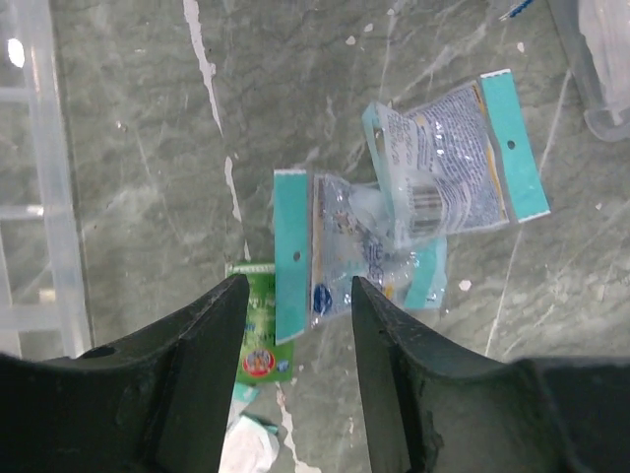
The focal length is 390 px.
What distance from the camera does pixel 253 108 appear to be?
178mm

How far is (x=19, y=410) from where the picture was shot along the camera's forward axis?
0.040 m

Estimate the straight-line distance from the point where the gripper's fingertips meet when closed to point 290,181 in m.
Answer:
0.050

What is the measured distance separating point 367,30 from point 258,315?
144mm

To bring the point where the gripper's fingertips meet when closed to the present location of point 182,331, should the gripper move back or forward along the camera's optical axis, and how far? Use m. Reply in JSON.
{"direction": "back", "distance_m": 0.060}

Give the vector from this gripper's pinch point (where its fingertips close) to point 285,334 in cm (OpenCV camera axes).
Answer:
(-1.4, 2.6, 3.2)

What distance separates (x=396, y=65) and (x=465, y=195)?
0.238 ft

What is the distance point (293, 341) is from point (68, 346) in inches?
4.29

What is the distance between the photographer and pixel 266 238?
192 millimetres

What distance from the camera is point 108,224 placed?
6.89 inches

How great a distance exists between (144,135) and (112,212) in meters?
0.038

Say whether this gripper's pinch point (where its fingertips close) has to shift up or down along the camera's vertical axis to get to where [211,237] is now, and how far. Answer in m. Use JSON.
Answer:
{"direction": "up", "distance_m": 0.019}

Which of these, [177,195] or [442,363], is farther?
[177,195]

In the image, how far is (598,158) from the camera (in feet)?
0.738

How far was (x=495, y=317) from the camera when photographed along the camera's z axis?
0.232 m

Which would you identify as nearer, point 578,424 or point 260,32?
point 578,424

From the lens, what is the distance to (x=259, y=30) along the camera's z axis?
0.565ft

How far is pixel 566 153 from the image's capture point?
0.720 feet

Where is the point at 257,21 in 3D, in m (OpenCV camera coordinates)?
(-0.025, -0.098, 0.171)

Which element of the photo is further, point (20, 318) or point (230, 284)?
point (20, 318)

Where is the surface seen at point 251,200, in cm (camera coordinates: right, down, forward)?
(-3.0, -1.9, 18.7)

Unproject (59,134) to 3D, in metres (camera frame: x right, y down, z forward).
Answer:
(-0.109, -0.045, 0.163)

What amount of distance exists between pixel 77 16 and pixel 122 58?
0.072 ft

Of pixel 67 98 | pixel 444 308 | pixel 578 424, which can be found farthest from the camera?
pixel 444 308

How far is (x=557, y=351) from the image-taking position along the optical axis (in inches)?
9.74

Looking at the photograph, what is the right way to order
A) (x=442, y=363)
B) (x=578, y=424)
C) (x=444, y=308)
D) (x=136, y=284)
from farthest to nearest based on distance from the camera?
(x=444, y=308)
(x=136, y=284)
(x=442, y=363)
(x=578, y=424)

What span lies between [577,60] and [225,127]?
0.627ft
